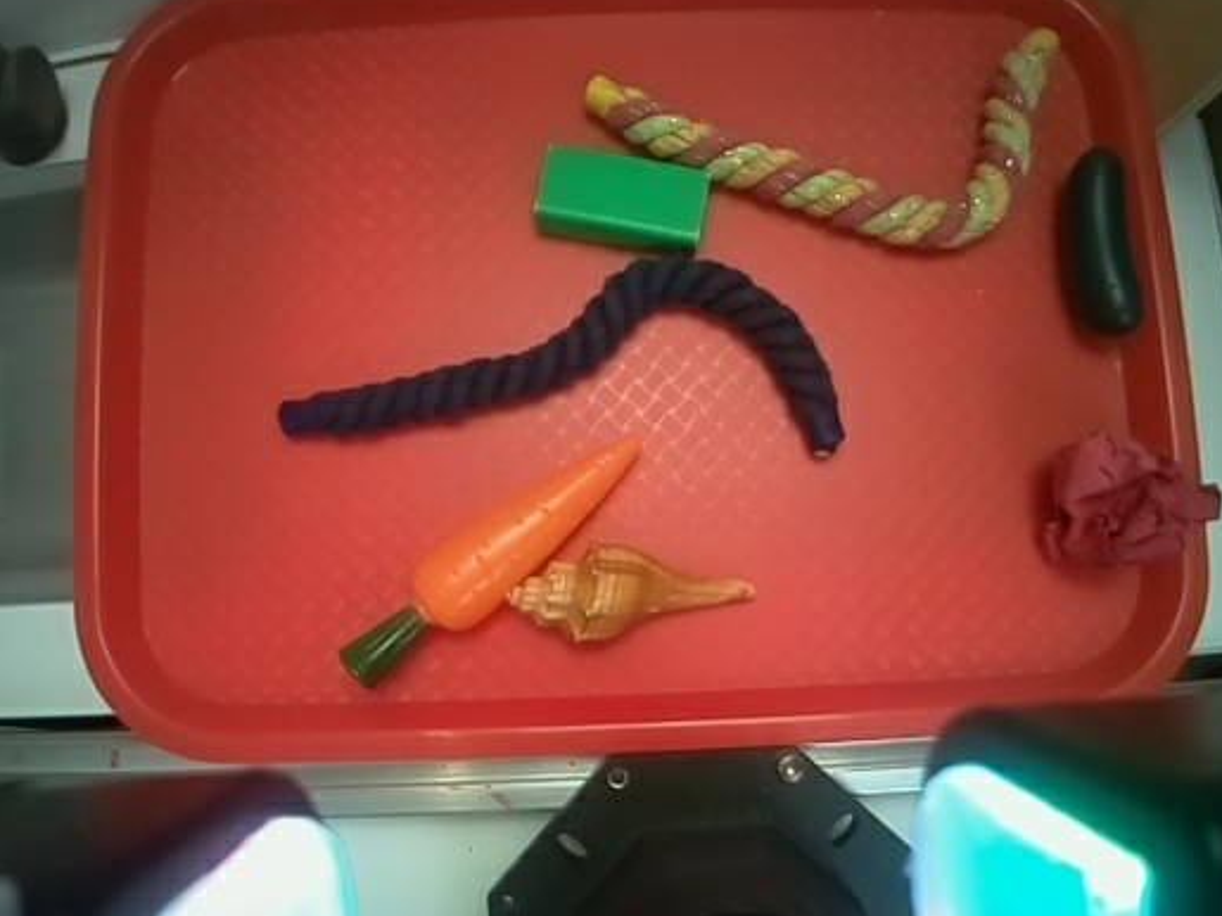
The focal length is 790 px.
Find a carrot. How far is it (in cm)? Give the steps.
Position in the image: (492, 563)
Edges: (359, 679), (606, 446)
Span in the image = √((606 − 359)² + (679 − 446)²) = 340 px
Real span ≈ 11.8 cm
Depth = focal length × real span ÷ span in the image = 790 × 11.8 ÷ 340 = 27.4 cm
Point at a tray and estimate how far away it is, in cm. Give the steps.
Position in the image: (162, 442)
Edges: (81, 364), (1182, 364)
Span in the image = 1182 − 81 = 1101 px
Real span ≈ 40.9 cm
Depth = focal length × real span ÷ span in the image = 790 × 40.9 ÷ 1101 = 29.3 cm
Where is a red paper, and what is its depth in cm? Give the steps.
Position in the image: (1121, 501)
Edges: (1126, 566), (1140, 446)
Span in the image = √((1140 − 1126)² + (566 − 446)²) = 121 px
Real span ≈ 4.1 cm
Depth = focal length × real span ÷ span in the image = 790 × 4.1 ÷ 121 = 26.8 cm
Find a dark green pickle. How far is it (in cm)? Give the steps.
Position in the image: (1102, 240)
Edges: (1065, 248), (1129, 239)
Span in the image = √((1129 − 1065)² + (248 − 239)²) = 65 px
Real span ≈ 2.3 cm
Depth = focal length × real span ÷ span in the image = 790 × 2.3 ÷ 65 = 28.0 cm
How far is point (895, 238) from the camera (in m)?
0.291
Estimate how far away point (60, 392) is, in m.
0.291
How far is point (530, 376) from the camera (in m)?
0.284
